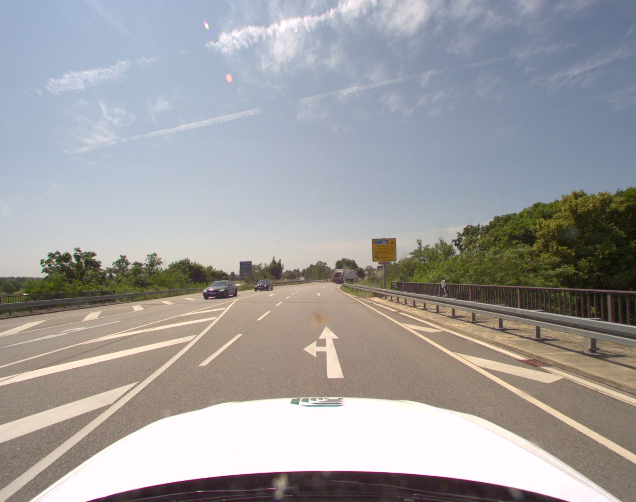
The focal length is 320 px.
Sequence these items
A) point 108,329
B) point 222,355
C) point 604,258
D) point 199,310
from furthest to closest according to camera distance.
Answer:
1. point 604,258
2. point 199,310
3. point 108,329
4. point 222,355

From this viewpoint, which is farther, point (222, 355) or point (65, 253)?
point (65, 253)

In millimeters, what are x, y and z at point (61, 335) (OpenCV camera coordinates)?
(-7540, 2459, 9195)

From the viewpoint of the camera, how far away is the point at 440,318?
34.6 ft

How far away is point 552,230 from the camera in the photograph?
2971cm

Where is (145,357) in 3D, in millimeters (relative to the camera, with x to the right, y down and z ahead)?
(-3324, 2039, 6026)

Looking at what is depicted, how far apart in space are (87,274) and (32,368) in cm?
3582

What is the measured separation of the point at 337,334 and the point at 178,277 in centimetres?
4212

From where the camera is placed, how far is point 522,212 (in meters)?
46.7

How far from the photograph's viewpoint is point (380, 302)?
58.8 feet

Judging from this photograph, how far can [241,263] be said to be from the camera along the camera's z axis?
5348cm

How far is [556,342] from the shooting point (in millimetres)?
6490

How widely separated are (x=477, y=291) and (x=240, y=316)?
28.4ft

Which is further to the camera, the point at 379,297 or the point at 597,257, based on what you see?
the point at 597,257

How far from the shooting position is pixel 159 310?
1667 cm

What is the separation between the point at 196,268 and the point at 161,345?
208ft

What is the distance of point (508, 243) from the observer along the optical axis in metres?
36.7

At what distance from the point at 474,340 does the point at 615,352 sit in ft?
7.82

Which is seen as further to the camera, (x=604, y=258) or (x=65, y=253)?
(x=65, y=253)

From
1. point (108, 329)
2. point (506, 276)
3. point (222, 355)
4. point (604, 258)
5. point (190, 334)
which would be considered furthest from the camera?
point (604, 258)

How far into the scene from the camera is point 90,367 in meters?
5.42

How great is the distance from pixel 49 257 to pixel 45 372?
36.6 metres

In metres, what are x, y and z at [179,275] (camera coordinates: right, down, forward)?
(-19.37, 3.55, 44.77)
